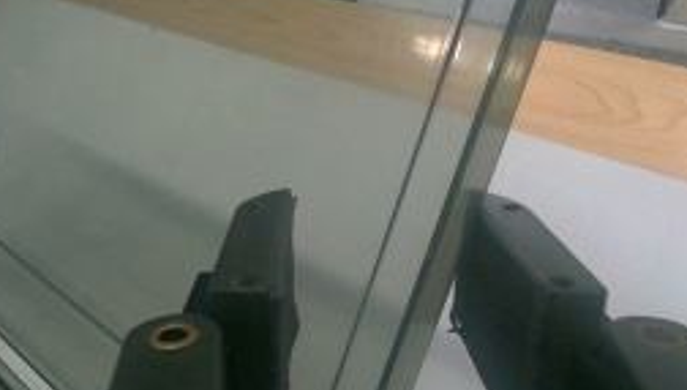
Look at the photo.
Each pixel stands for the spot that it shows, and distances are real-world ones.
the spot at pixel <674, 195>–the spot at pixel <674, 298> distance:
4.3 cm.
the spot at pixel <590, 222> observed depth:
19.4 cm.
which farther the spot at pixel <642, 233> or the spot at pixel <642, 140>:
The spot at pixel <642, 140>.
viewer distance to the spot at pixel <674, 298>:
16.9 cm.
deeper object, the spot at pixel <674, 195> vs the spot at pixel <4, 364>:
The spot at pixel <674, 195>.
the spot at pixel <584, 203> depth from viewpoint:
20.0 cm.
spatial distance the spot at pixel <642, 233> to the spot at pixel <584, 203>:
2.0 cm.
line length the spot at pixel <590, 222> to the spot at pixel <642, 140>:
7.6 cm.
